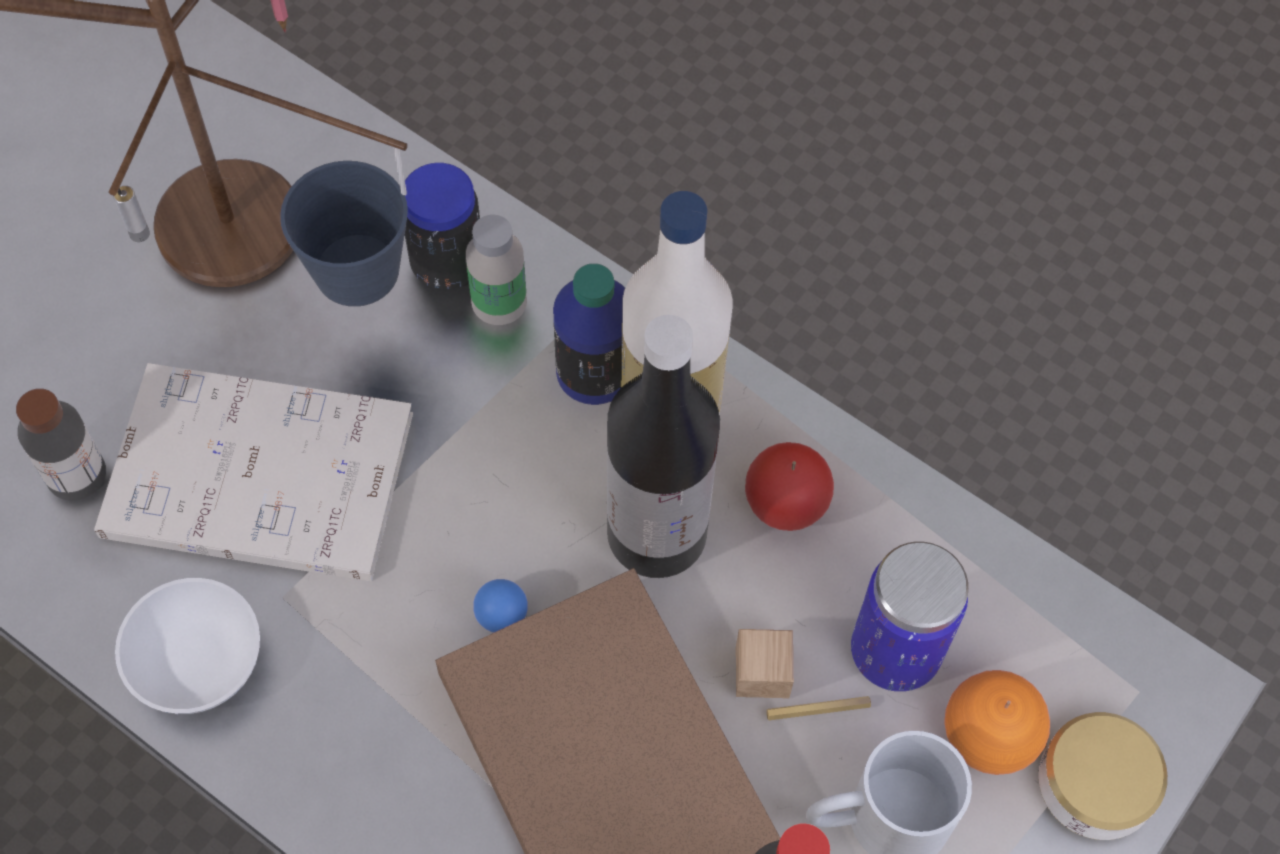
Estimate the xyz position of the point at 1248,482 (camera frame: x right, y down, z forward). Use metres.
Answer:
(0.740, 0.068, 2.296)

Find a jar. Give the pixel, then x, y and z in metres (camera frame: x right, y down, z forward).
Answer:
[909, 616], at (0.181, 0.127, 1.264)

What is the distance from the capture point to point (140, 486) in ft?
4.676

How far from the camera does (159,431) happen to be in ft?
4.745

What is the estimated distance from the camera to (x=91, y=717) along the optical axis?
2.139 metres

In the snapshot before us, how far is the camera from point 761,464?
1.400m

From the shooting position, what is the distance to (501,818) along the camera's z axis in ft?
4.371

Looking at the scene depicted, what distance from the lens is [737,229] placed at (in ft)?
8.034

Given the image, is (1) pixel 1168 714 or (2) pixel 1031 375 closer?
(1) pixel 1168 714

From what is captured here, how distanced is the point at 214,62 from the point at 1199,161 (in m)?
1.419

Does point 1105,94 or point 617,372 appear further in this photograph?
point 1105,94

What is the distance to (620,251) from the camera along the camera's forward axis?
2.431 meters

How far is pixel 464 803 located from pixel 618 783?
0.114 meters

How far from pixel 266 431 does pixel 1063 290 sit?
1286 millimetres

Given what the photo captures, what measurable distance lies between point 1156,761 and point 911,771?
0.170 metres

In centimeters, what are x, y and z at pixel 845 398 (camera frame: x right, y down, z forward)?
(25.5, -3.5, 233.9)

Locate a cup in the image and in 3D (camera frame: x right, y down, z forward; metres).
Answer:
[347,230], at (-0.222, -0.149, 1.432)

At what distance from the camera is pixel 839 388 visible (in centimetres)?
234.6

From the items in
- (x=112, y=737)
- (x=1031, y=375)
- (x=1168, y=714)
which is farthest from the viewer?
(x=1031, y=375)
